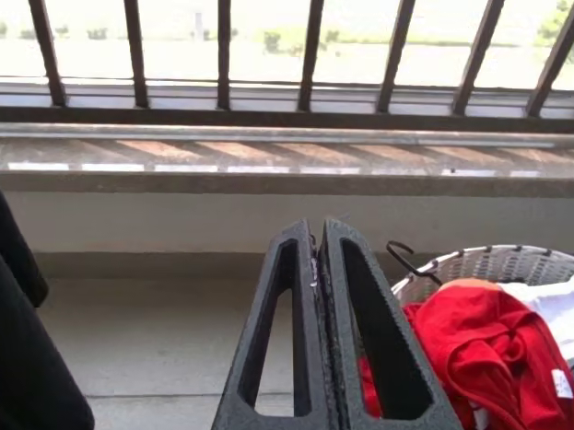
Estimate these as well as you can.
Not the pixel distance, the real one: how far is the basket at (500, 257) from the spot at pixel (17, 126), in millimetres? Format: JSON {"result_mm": 745}
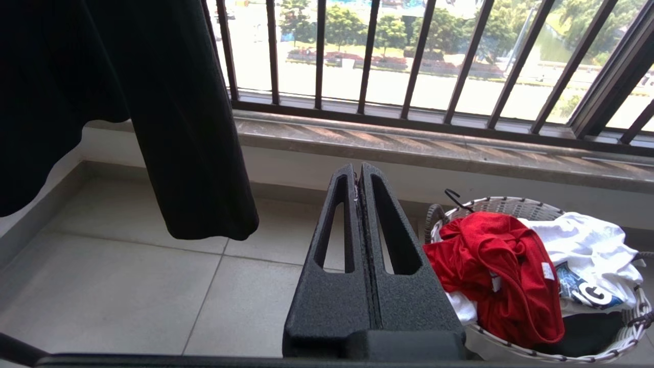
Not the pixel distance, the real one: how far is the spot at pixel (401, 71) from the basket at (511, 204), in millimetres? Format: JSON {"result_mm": 444}
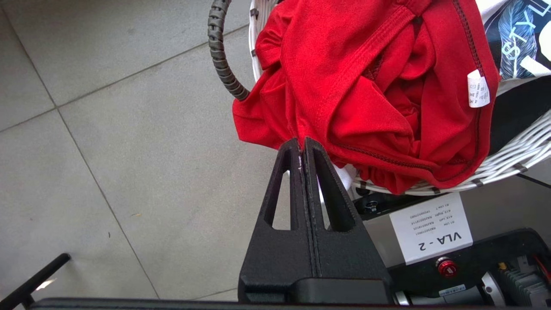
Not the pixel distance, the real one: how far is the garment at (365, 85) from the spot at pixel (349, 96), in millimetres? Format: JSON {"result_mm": 13}
